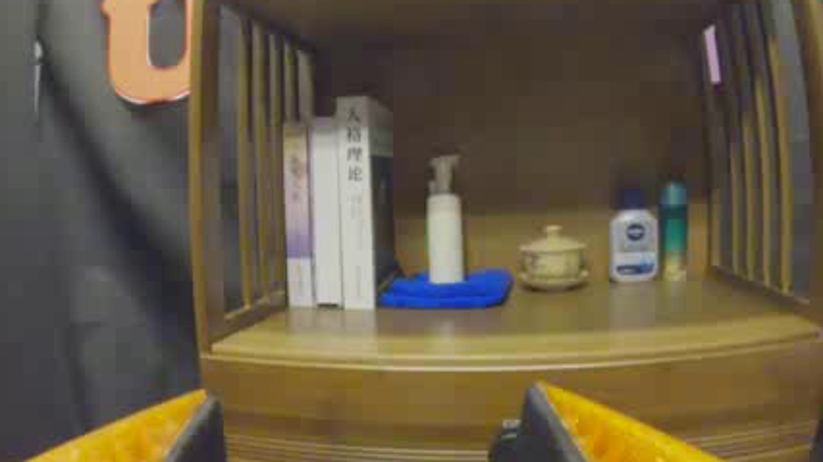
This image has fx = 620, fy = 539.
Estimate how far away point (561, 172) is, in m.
0.950
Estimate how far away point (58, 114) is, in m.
1.405
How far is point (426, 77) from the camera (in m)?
1.005
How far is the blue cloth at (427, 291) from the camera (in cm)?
87.5
